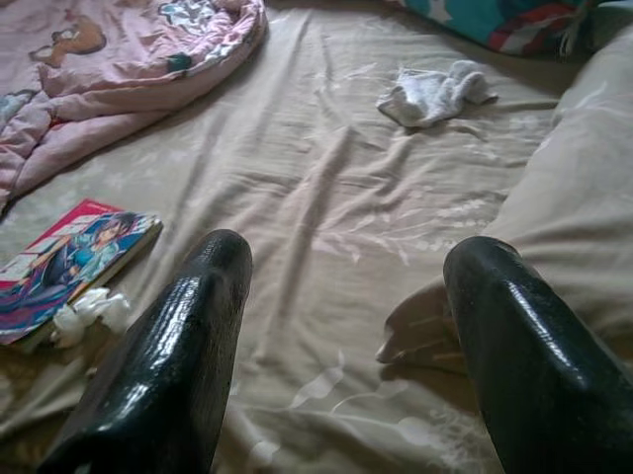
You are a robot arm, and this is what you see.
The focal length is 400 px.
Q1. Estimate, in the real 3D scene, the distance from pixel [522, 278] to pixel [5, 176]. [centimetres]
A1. From pixel [522, 278] to pixel [5, 176] it is 72 cm.

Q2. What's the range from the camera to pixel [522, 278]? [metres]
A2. From the lens, pixel [522, 278] is about 0.08 m away.

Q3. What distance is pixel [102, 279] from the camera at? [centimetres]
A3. The camera is separated from pixel [102, 279] by 45 cm.

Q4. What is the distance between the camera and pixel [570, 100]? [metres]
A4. Looking through the camera, pixel [570, 100] is about 0.53 m away.

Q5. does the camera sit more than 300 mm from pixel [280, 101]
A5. yep

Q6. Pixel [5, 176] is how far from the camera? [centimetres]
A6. The distance between the lens and pixel [5, 176] is 58 cm.

